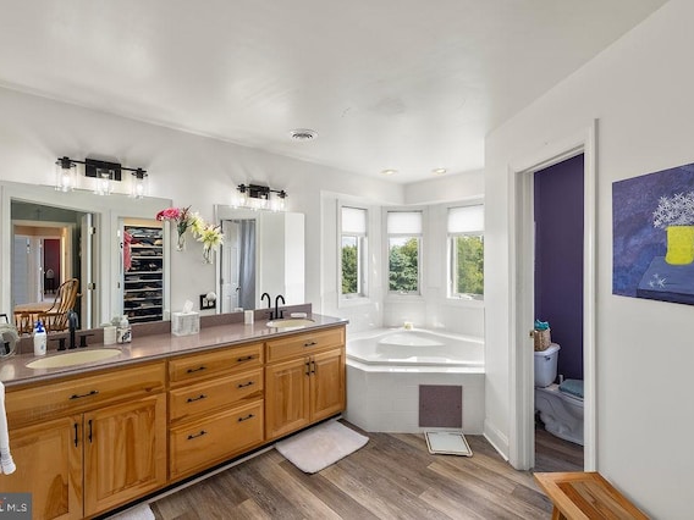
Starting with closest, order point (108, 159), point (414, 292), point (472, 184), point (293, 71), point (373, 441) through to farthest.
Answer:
point (293, 71) → point (108, 159) → point (373, 441) → point (472, 184) → point (414, 292)

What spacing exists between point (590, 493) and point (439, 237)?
3.42 m

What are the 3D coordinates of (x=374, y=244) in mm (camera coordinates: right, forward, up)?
(378, 4894, 213)

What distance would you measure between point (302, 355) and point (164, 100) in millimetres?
2134

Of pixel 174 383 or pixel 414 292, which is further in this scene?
pixel 414 292

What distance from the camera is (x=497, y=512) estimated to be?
2092 millimetres

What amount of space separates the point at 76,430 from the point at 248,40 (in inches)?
85.4

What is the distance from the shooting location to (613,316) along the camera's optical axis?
5.49ft

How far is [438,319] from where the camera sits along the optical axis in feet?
15.4

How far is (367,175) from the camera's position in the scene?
4.35m

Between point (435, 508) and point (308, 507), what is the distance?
766mm

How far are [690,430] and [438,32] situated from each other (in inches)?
74.3

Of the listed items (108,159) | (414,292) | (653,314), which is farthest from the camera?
(414,292)

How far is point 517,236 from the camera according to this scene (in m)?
2.52

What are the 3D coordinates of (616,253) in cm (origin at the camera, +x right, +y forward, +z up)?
(123, 163, 3)

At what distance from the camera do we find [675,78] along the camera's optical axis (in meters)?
1.38

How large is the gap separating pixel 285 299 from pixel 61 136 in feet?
7.07

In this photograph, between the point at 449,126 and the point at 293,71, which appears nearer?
the point at 293,71

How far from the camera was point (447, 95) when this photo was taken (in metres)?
2.23

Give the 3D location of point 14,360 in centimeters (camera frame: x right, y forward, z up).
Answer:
(-188, 193, -57)

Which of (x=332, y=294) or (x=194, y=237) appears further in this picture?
(x=332, y=294)

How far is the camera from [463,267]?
4606mm

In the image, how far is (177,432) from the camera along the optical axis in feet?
7.19
